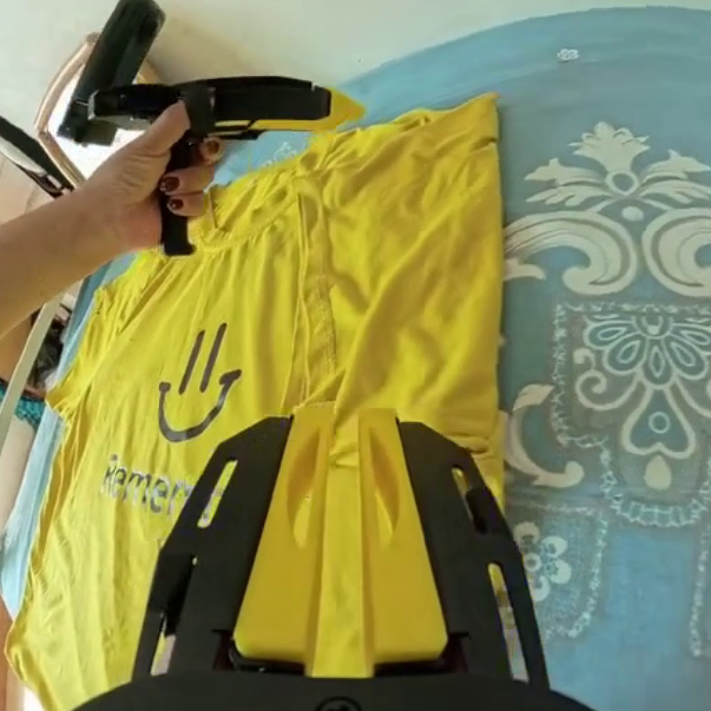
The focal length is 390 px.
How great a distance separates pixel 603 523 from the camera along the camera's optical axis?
147 mm

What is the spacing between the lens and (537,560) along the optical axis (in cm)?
15.4

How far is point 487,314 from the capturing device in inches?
8.83

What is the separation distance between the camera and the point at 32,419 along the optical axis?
6.378 ft

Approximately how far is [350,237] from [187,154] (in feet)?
0.489

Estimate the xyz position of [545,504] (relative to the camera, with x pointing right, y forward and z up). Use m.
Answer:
(0.094, 0.166, -0.069)

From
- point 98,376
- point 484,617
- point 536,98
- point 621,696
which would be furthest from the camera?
point 98,376

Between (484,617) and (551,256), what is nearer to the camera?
(484,617)

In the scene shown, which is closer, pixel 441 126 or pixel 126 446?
pixel 441 126

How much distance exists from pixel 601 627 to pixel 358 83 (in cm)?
65.6

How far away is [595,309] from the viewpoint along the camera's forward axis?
0.198 metres

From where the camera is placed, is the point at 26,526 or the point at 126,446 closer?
the point at 126,446

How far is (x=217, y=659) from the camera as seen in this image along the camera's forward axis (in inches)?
1.88

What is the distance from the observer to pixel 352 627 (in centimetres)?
17.6

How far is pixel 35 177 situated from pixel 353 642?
1.352m

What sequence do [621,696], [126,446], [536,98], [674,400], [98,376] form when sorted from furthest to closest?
[98,376] → [126,446] → [536,98] → [674,400] → [621,696]

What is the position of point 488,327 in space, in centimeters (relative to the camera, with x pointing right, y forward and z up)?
(7.8, 22.0, 1.8)

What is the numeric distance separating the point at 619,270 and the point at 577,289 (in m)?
0.029

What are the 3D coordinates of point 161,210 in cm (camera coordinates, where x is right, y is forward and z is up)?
(-13.7, 25.0, 10.7)

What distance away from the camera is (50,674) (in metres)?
0.301

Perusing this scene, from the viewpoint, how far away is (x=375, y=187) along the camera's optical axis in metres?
0.337

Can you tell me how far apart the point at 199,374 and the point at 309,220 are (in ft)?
0.619

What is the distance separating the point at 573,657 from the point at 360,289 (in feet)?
0.882
